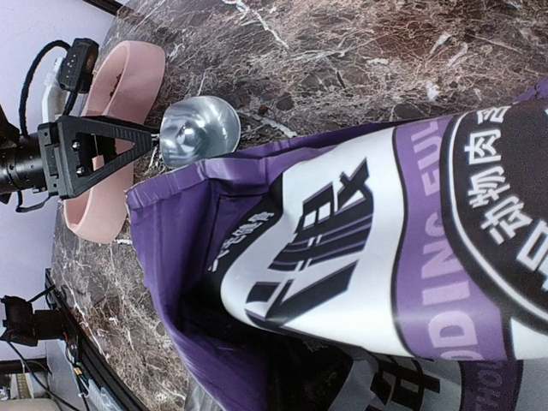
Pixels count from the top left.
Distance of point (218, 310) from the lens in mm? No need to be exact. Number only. 92
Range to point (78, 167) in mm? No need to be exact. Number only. 201
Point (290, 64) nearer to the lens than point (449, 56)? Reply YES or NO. NO.
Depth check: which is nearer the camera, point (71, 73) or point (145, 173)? point (71, 73)
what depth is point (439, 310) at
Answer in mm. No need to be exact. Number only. 46
